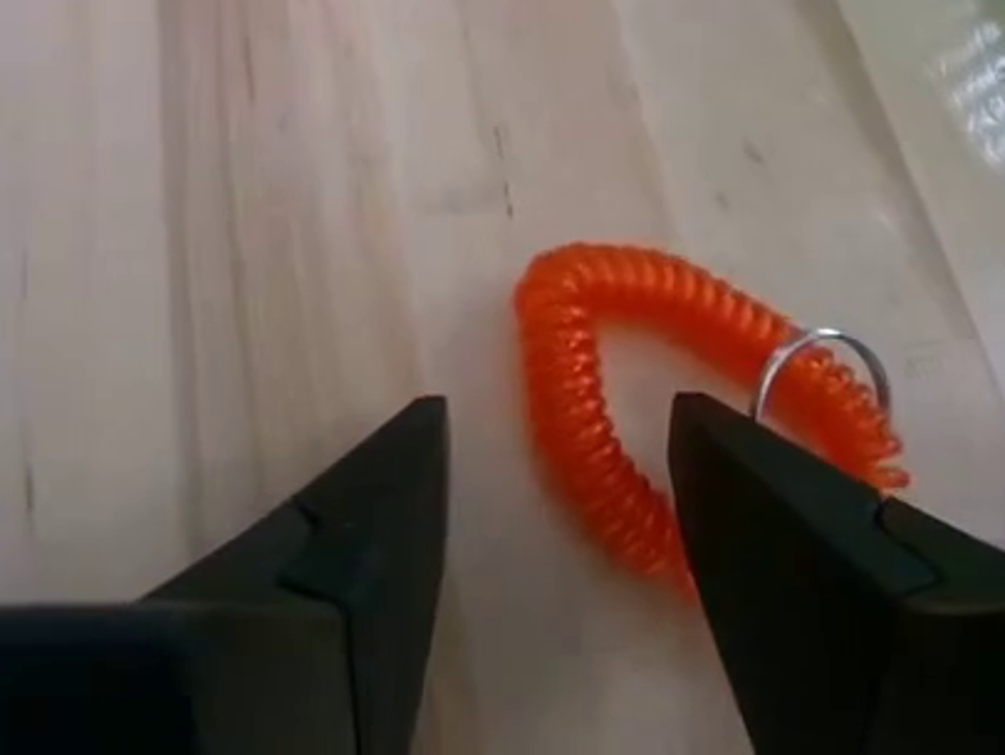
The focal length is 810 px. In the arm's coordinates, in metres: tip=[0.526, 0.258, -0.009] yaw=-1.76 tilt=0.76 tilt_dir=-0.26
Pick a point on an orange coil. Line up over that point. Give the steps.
Orange coil: pixel (592, 283)
Going straight down, the gripper lands at: (575, 441)
Gap right in the picture ≈ 0.002 m
Gap up in the picture ≈ 0.021 m
Picture right, in the arm's axes = (cos(yaw), sin(yaw)) = (cos(-1.76), sin(-1.76)) = (-0.188, -0.982)
Picture up, in the arm's axes = (-sin(yaw), cos(yaw)) = (0.982, -0.188)
Move = gap right × picture right + gap up × picture up = 0.002 × (-0.188, -0.982) + 0.021 × (0.982, -0.188) = (0.020, -0.006) m
Target = tip + move = (0.526, 0.258) + (0.020, -0.006) = (0.546, 0.252) m
Distance to move = √(0.020² + (-0.006)²) = 0.021 m
Lined up already (within 0.02 m)? 0.021 ≥ 0.02, so no
